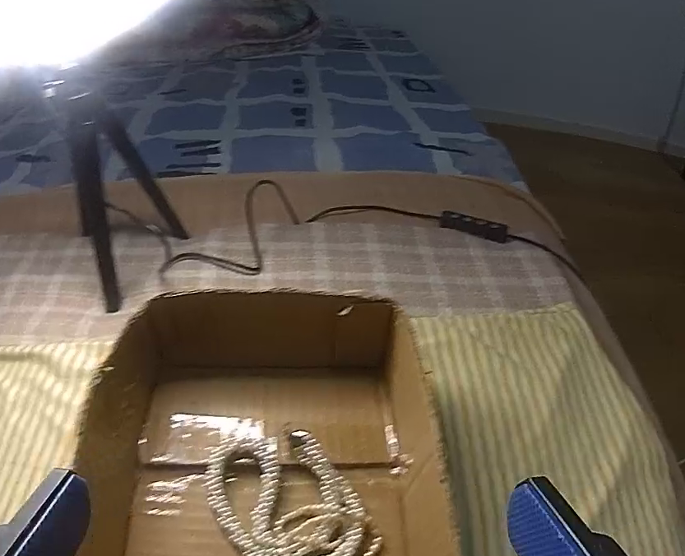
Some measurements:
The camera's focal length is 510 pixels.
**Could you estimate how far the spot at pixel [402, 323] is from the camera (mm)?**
approximately 298 millimetres

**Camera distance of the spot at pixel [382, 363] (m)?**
approximately 0.333 metres

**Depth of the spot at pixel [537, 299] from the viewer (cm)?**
approximately 41.9 centimetres

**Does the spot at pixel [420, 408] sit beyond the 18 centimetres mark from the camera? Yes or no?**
yes

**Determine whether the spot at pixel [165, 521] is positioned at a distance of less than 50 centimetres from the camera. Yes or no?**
yes

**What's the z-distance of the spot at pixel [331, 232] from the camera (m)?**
approximately 0.476 metres

